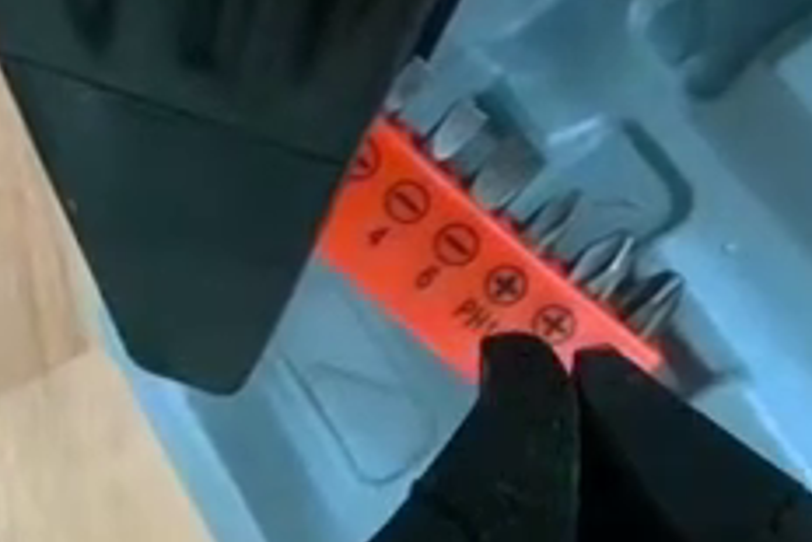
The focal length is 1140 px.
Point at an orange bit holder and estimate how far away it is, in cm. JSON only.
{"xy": [435, 257], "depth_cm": 12.8}
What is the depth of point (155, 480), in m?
0.168
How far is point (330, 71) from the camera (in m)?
0.093
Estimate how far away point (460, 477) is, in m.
0.076
